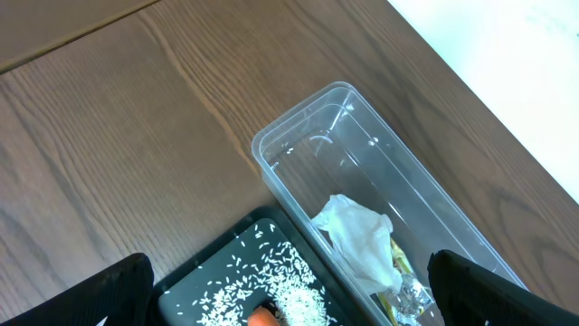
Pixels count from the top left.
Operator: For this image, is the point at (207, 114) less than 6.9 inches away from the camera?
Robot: No
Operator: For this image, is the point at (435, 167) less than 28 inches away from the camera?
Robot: Yes
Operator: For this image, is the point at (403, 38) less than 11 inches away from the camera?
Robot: No
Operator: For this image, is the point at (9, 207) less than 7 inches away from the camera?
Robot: No
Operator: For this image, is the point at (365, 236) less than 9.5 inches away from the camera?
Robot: No
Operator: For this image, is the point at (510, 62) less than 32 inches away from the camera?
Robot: Yes
